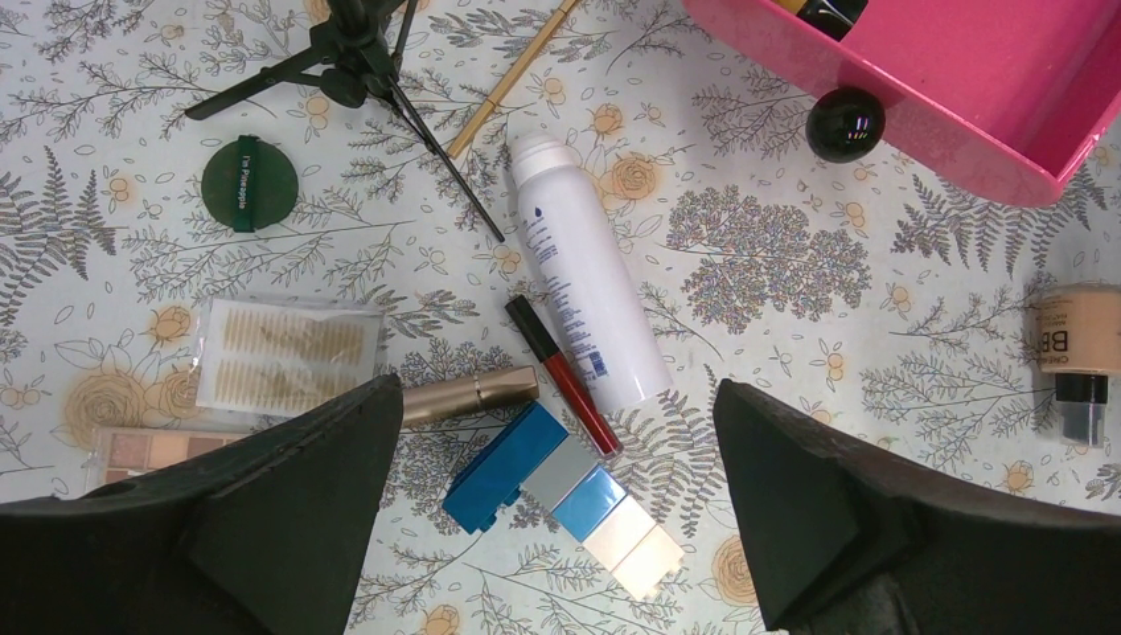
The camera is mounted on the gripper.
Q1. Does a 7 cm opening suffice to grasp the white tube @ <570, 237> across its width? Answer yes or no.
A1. yes

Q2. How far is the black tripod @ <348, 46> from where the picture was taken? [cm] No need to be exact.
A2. From the lens, the black tripod @ <348, 46> is about 26 cm away.

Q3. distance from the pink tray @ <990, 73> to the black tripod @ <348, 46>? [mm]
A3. The segment joining the pink tray @ <990, 73> and the black tripod @ <348, 46> has a length of 289 mm.

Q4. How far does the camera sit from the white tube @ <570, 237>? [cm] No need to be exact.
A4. The camera is separated from the white tube @ <570, 237> by 29 cm.

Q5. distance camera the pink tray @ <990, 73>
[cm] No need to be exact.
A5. The range from the camera to the pink tray @ <990, 73> is 25 cm.

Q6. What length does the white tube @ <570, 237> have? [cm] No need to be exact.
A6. The object referred to as the white tube @ <570, 237> is roughly 15 cm long.

